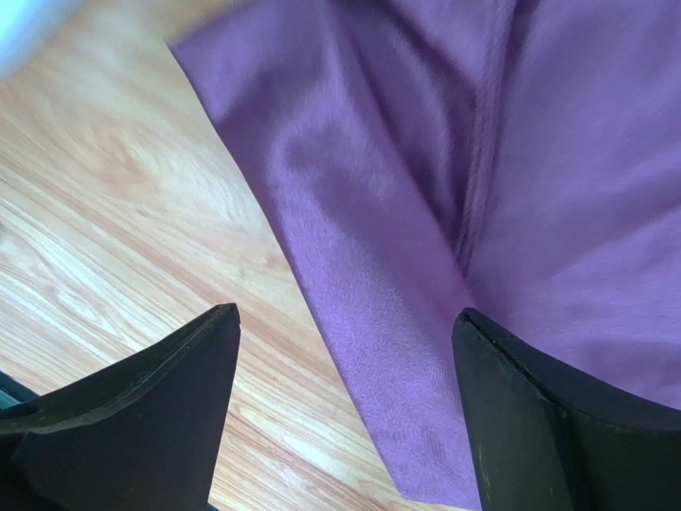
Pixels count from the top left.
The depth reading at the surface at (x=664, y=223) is 19cm.
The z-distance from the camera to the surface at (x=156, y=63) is 22cm.
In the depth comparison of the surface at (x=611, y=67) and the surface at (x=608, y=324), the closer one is the surface at (x=611, y=67).
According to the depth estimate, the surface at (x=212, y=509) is 30cm from the camera.
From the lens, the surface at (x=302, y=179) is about 20cm away.
